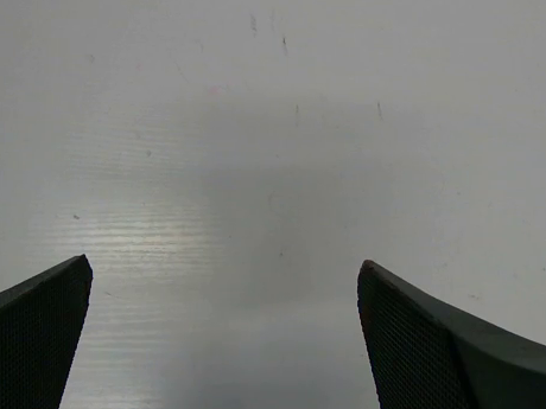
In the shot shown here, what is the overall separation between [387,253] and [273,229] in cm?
8.3

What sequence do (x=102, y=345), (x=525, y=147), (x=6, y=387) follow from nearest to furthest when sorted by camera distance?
1. (x=6, y=387)
2. (x=102, y=345)
3. (x=525, y=147)

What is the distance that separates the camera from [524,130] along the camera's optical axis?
374 millimetres

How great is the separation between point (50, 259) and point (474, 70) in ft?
1.131

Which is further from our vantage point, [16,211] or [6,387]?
[16,211]

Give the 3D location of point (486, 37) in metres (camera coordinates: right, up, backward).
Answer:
(0.170, 0.134, -0.385)

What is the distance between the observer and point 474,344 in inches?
3.26

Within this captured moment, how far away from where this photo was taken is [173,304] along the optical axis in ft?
0.986

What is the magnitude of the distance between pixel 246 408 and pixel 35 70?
0.271 m

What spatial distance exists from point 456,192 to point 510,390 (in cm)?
30.7

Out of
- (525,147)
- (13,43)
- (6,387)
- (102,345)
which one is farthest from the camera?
(525,147)

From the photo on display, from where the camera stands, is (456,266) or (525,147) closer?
(456,266)

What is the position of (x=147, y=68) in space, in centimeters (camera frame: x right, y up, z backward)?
(-9.0, 9.8, -32.9)

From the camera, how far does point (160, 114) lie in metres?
0.324

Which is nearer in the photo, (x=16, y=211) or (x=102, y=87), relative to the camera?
(x=16, y=211)

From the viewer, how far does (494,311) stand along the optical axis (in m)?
0.341

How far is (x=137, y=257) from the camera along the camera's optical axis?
30.2cm

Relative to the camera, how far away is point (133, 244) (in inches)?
11.94

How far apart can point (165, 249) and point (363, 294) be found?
0.630 feet

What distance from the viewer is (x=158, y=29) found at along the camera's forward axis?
0.336 meters

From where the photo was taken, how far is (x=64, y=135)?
30.9 cm

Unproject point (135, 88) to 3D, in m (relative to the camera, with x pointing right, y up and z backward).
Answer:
(-0.097, 0.083, -0.324)

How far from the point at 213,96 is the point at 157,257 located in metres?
0.122
